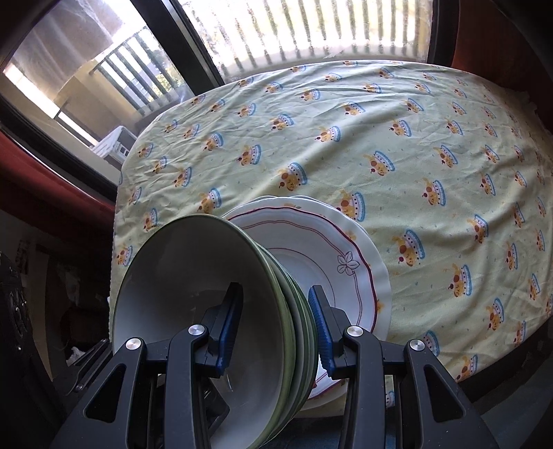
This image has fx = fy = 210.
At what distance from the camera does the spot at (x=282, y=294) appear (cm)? 8.5 cm.
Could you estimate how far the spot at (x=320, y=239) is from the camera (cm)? 18.2 cm.
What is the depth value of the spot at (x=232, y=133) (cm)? 31.9 cm.
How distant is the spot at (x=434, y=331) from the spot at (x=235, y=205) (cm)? 28.2 cm.
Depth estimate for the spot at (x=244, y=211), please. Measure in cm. 20.5 cm.
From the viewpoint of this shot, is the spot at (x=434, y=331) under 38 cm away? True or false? True.
